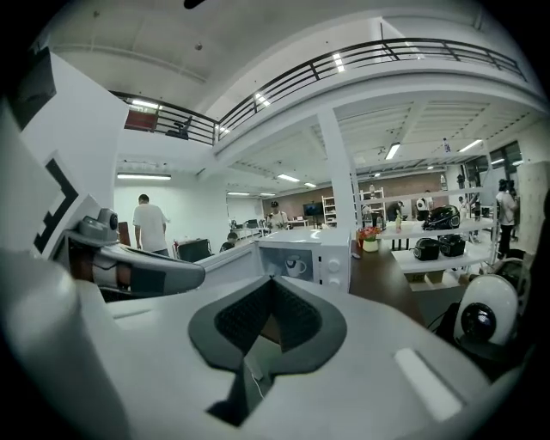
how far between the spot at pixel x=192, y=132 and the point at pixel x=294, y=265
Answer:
Around 11.4 feet, point to point.
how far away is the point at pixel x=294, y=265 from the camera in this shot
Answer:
Maybe 1.9 feet.
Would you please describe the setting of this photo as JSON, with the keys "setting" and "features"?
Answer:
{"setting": "a large, bright indoor workspace", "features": ["an upper level with a dark railing", "white walls", "long ceiling lights", "shelves"]}
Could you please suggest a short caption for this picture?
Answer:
Gripper's wide-angle view of a busy workspace
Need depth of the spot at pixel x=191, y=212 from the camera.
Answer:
That's 10.8 feet.
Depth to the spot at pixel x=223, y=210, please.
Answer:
The spot at pixel x=223, y=210 sits about 13.8 feet away.
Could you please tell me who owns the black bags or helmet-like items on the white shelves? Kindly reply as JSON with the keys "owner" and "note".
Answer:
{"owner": null, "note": "The photo doesn't show who owns these items, so I can't tell."}
